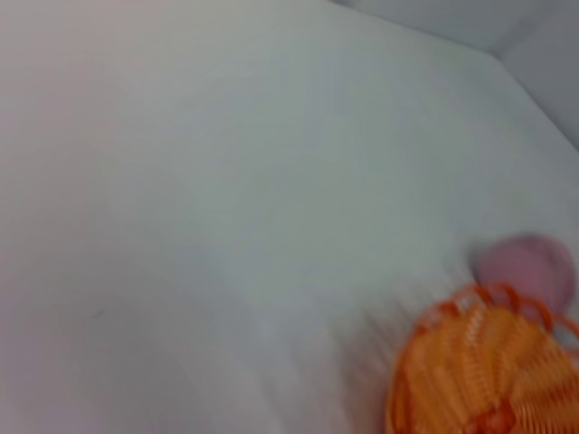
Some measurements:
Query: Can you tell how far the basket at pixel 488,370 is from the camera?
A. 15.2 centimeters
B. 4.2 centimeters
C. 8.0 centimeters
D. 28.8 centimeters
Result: D.
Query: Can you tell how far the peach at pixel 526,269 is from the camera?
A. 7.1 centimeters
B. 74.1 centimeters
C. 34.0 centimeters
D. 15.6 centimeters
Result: C.
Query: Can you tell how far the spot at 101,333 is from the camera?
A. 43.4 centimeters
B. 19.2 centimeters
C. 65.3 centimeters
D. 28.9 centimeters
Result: B.
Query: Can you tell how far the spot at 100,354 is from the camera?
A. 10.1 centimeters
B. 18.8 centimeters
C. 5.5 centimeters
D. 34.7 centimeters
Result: B.
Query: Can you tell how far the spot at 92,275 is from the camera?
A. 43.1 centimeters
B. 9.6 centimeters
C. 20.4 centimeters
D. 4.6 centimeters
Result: C.
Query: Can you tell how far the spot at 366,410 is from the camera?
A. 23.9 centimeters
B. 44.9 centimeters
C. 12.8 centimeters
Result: A.
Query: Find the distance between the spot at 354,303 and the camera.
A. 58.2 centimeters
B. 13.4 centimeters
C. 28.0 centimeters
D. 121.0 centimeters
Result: C.
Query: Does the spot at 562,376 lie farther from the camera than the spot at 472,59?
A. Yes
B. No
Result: B.
